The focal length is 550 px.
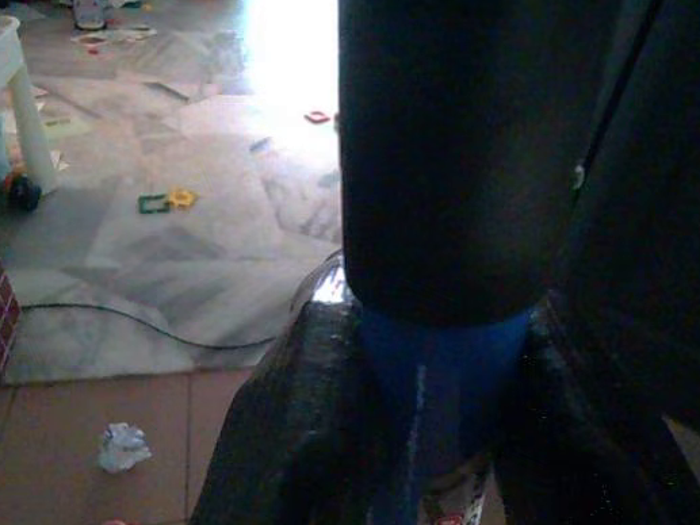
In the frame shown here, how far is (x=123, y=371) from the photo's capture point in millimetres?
1047

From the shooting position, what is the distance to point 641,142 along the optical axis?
2.920ft

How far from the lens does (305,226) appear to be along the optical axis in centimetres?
144.7

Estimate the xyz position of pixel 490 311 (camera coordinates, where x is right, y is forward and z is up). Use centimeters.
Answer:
(1.6, 6.2, -0.6)

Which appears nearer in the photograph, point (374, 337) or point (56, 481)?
point (374, 337)

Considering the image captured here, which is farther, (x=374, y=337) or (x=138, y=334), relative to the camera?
(x=138, y=334)

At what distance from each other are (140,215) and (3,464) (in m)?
0.67

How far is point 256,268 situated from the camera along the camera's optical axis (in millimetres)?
1303

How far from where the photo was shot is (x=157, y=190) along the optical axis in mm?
1504

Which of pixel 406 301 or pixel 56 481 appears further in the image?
pixel 56 481

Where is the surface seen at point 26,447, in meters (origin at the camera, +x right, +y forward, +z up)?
(-0.520, 0.922, -0.297)

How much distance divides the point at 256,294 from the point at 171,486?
0.45 metres

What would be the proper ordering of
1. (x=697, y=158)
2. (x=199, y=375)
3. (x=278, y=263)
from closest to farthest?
(x=697, y=158) → (x=199, y=375) → (x=278, y=263)

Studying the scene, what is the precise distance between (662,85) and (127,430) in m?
1.02

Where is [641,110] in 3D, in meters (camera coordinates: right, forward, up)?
(0.474, 0.871, 0.248)

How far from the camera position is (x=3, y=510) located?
0.85 m

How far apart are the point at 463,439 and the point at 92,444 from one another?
1004 mm

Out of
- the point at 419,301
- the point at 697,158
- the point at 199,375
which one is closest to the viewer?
the point at 419,301

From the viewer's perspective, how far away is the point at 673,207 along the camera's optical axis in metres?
0.90

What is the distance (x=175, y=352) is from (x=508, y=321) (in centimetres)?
110.0

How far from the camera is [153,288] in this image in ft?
4.00

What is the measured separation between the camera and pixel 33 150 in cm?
135.8

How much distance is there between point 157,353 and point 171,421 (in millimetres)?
158
